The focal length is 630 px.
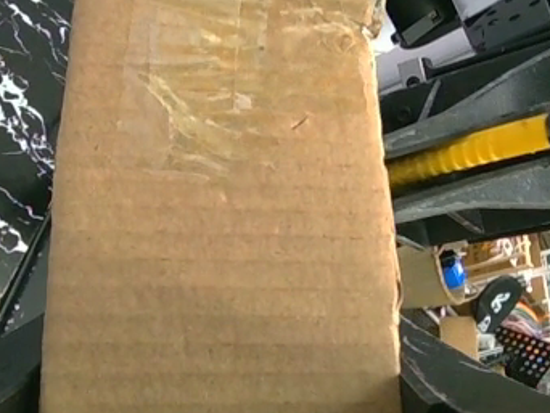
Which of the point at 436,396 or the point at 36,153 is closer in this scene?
the point at 436,396

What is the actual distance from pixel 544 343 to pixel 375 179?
3701mm

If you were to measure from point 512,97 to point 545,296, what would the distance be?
13.207ft

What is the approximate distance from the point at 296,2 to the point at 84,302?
2.34 inches

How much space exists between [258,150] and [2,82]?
1.888 feet

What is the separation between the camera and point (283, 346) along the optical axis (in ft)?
0.29

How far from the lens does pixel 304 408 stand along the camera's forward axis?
8.6 centimetres

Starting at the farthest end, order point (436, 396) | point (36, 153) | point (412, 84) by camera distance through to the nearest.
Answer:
point (36, 153) → point (412, 84) → point (436, 396)

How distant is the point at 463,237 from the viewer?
0.25 m

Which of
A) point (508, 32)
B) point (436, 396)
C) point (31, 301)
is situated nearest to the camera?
point (436, 396)

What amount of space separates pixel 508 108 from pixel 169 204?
147 mm

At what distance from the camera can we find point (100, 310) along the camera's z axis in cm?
8.6

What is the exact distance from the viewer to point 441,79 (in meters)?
0.24

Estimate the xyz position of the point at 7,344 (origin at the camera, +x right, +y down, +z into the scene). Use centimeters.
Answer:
(-4.1, 2.1, 9.3)

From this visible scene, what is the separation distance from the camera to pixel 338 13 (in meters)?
0.11

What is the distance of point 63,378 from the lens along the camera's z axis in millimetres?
83

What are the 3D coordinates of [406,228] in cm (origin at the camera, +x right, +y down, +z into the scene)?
(4.8, 0.8, 23.5)

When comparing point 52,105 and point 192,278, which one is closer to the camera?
point 192,278

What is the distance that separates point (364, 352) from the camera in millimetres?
89

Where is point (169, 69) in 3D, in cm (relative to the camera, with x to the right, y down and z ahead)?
(-1.7, -2.2, 9.8)

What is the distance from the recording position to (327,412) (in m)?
0.09

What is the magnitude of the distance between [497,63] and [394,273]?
0.17m

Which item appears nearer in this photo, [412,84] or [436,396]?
[436,396]
